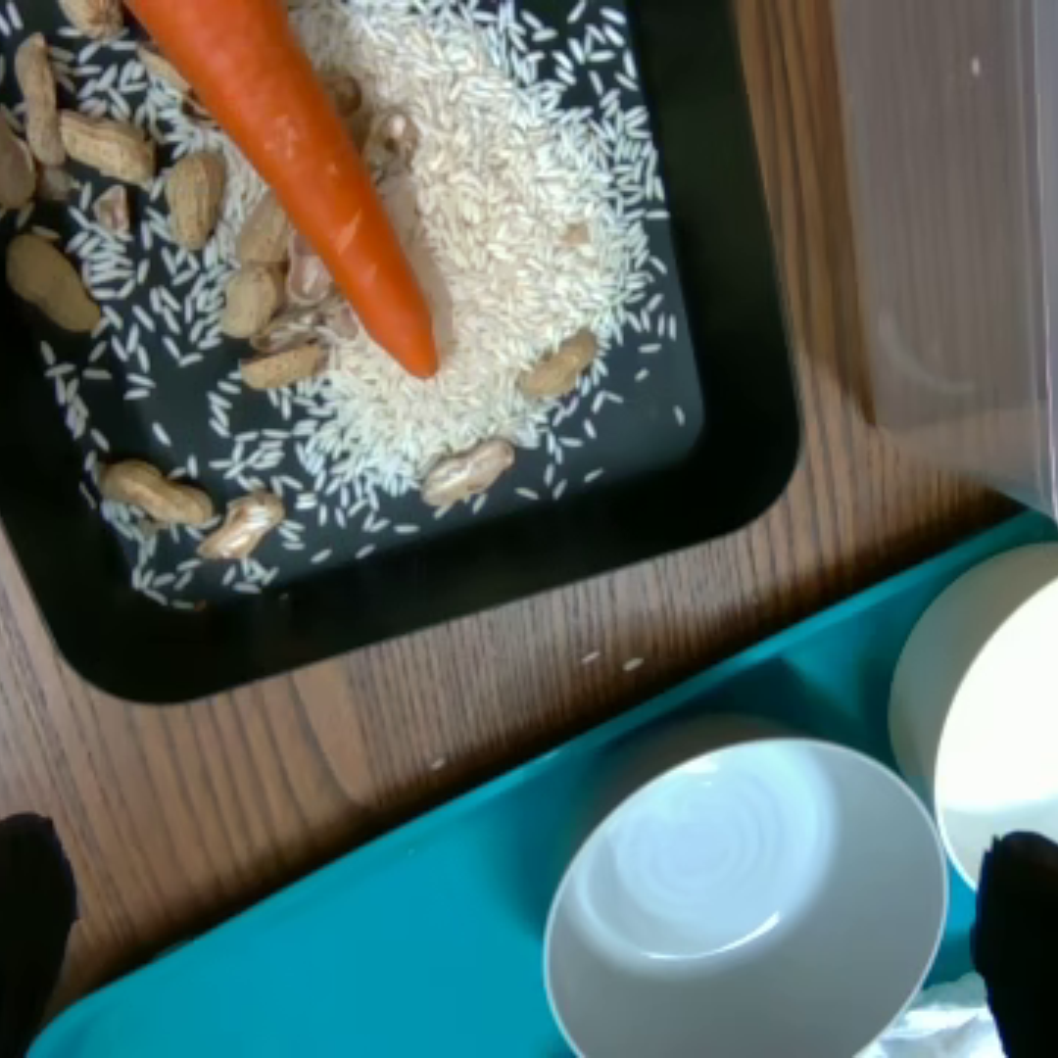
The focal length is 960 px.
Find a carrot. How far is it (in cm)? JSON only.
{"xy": [304, 163], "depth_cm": 20.8}
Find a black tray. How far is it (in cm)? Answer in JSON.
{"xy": [742, 442], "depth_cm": 25.9}
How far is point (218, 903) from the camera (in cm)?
28.8
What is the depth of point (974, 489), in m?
0.299
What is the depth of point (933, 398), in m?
0.246
